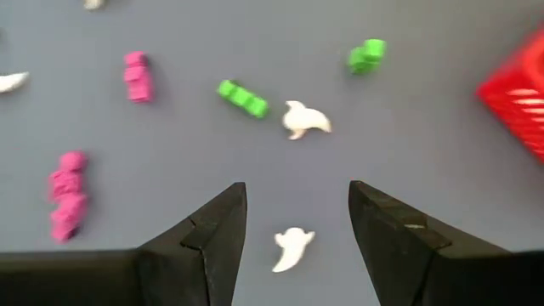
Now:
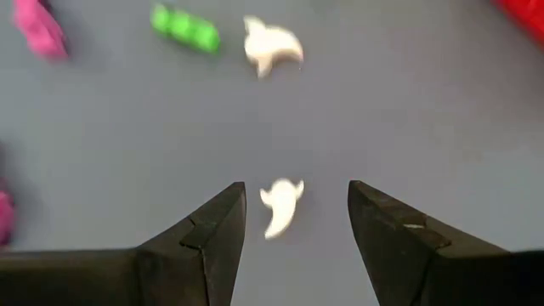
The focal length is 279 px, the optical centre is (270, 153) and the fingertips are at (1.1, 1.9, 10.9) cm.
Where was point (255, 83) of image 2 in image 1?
[286, 145]
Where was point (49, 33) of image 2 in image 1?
[144, 86]
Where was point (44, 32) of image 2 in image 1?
[141, 85]
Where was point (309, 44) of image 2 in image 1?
[337, 122]
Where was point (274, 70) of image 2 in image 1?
[304, 137]
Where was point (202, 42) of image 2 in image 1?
[253, 113]
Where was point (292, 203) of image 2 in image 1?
[302, 246]
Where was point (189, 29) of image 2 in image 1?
[245, 101]
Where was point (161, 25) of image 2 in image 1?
[224, 95]
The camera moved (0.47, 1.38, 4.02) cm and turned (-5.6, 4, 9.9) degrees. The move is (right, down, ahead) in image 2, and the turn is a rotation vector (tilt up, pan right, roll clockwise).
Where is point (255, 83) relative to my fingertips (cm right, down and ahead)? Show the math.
Match in image 1: (286, 145)
Lens distortion: small
Without the rotation = (286, 145) rotated by (5.6, -4, -9.9) degrees = (263, 117)
Shift in y = 117 - 83 = 34 px
Pixels from centre = 117 - 153 = -36 px
Depth = (focal length × move down - pixels from centre × move ahead) / shift = (279 × 1.38 - (-36) × 4.02) / 34 = (385.02 - (-144.72)) / 34 = 529.74 / 34 = 15.6 cm
Right of the camera = (x - centre x) × depth / focal length = (255 - 270) × 15.6 / 279 = -0.8 cm
Down from the camera = (y - centre y) × depth / focal length = (83 - 153) × 15.6 / 279 = -3.9 cm
From the fingertips = (right, down, depth) - fingertips = (-0.8, -3.9, 15.6) - (1.1, 1.9, 10.9) = (-1.9, -5.8, 4.7) cm
If I closed now, would that point be between the fingertips? no
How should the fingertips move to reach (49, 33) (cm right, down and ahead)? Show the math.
Match in image 1: (144, 86)
Lens distortion: small
Without the rotation = (144, 86) rotated by (5.6, -4, -9.9) degrees = (103, 80)
Shift in x = 103 - 49 = 54 px
Pixels from centre = 103 - 270 = -167 px
Depth = (focal length × move right - pixels from centre × move ahead) / shift = (279 × 0.47 - (-167) × 4.02) / 54 = (131.13 - (-671.34)) / 54 = 802.47 / 54 = 14.9 cm
Right of the camera ≈ -12.0 cm
Down from the camera ≈ -6.5 cm
From the fingertips = (right, down, depth) - fingertips = (-12.0, -6.5, 14.9) - (1.1, 1.9, 10.9) = (-13.1, -8.4, 4.0) cm
If I closed now, would that point be between the fingertips? no
